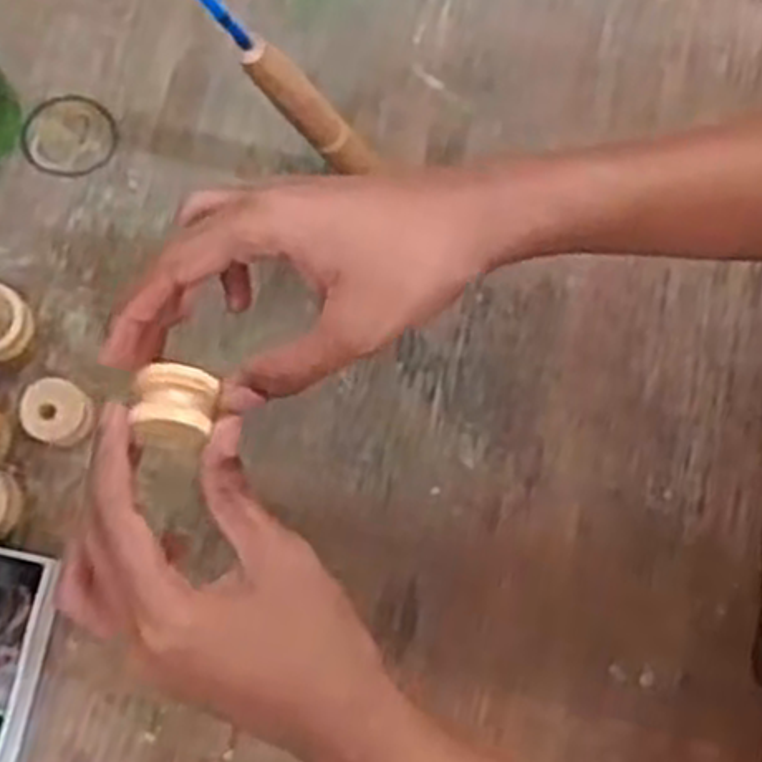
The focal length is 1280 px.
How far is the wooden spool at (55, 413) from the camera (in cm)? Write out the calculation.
Edges: (16, 412), (94, 412)
Real size ≈ 3.8 cm
Size in pixels = 94 - 16 = 78 px
Distance from the camera = focal length · real size / size in pixels = 1280 · 3.8 / 78 = 62.4 cm
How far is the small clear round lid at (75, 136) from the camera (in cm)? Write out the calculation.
Edges: (20, 136), (119, 136)
Real size ≈ 5.2 cm
Size in pixels = 119 - 20 = 99 px
Distance from the camera = focal length · real size / size in pixels = 1280 · 5.2 / 99 = 67.2 cm
